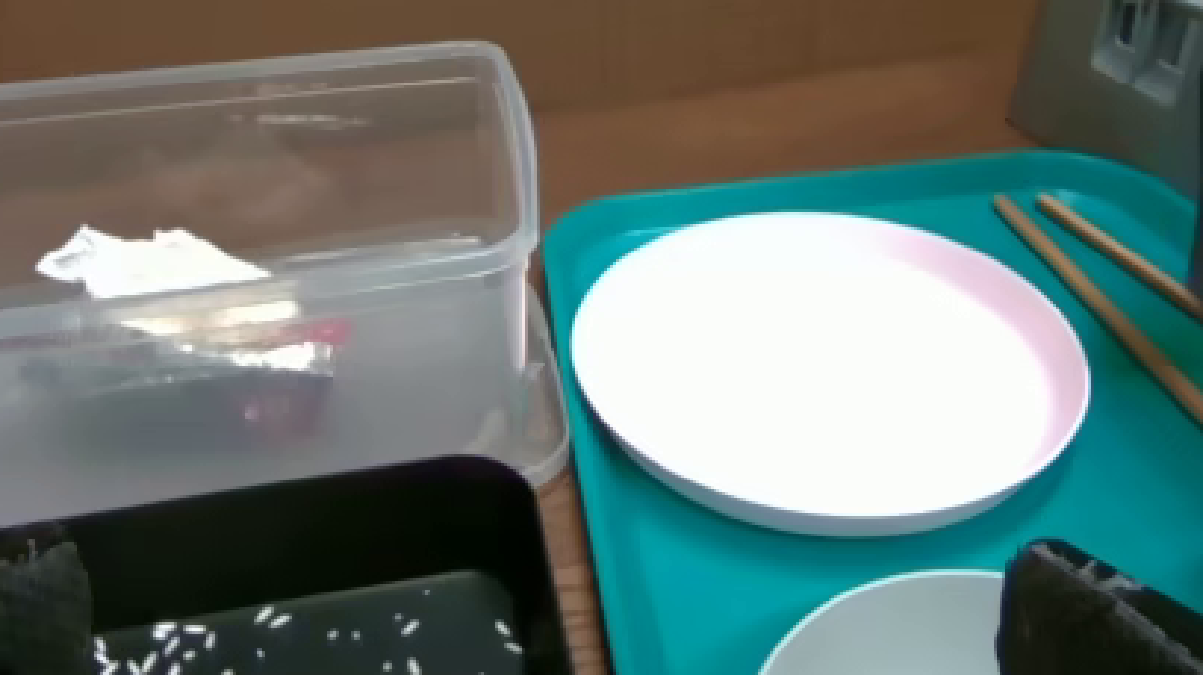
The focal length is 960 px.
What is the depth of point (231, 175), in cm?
44.5
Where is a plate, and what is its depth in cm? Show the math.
Position in the image: (830, 369)
Endpoints: (576, 374), (1086, 374)
Apparent span = 1086 - 576 = 510 px
Real span: about 18.1 cm
Depth = focal length * real span / apparent span = 960 * 18.1 / 510 = 34.1 cm
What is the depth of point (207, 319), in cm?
27.1
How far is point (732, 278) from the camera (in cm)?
41.9
